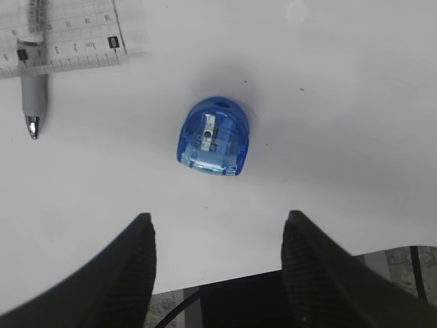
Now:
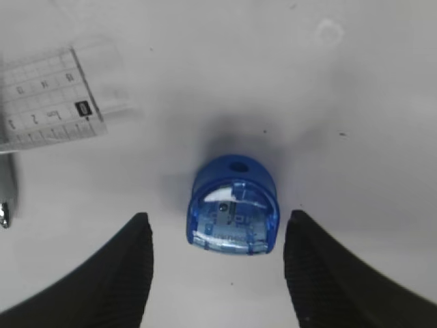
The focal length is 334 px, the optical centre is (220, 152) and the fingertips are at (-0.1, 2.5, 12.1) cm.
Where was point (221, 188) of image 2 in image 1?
[207, 117]
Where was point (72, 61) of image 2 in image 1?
[111, 5]
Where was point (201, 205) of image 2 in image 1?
[191, 130]
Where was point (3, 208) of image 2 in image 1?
[35, 121]
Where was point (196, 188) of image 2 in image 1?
[188, 118]
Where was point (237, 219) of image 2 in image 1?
[217, 146]
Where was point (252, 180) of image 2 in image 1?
[232, 113]
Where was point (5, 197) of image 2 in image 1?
[37, 113]
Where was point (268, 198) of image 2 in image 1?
[242, 130]
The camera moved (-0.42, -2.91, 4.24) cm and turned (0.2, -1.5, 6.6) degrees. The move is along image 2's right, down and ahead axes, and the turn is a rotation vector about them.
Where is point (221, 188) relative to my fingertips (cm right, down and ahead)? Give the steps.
In image 1: (207, 117)
Lens distortion: small
Corrected for the turn = (207, 117) rotated by (-0.2, 1.5, -6.6) degrees = (212, 119)
Shift in y = 119 − 188 = -69 px
Pixels from centre = 119 − 152 = -33 px
Depth = (focal length × move down − pixels from centre × move ahead) / shift = (334 × (-2.91) − (-33) × 4.24) / (-69) = (-971.94 − (-139.92)) / (-69) = -832.02 / (-69) = 12.1 cm
Right of the camera = (x − centre x) × depth / focal length = (221 − 220) × 12.1 / 334 = 0.0 cm
Down from the camera = (y − centre y) × depth / focal length = (188 − 152) × 12.1 / 334 = 1.3 cm
From the fingertips = (right, down, depth) − fingertips = (0.0, 1.3, 12.1) − (-0.1, 2.5, 12.1) = (0.1, -1.2, 0.0) cm
Would the fingertips close on that exact spot? maybe
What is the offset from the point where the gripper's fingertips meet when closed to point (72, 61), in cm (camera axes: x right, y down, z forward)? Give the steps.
In image 1: (111, 5)
Lens distortion: small
Corrected for the turn = (111, 5) rotated by (-0.2, 1.5, -6.6) degrees = (105, 21)
Shift in y = 21 − 61 = -40 px
Pixels from centre = 21 − 152 = -131 px
Depth = (focal length × move down − pixels from centre × move ahead) / shift = (334 × (-2.91) − (-131) × 4.24) / (-40) = (-971.94 − (-555.44)) / (-40) = -416.5 / (-40) = 10.4 cm
Right of the camera = (x − centre x) × depth / focal length = (72 − 220) × 10.4 / 334 = -4.6 cm
Down from the camera = (y − centre y) × depth / focal length = (61 − 152) × 10.4 / 334 = -2.8 cm
From the fingertips = (right, down, depth) − fingertips = (-4.6, -2.8, 10.4) − (-0.1, 2.5, 12.1) = (-4.5, -5.3, -1.7) cm
Would the fingertips close on that exact spot? no
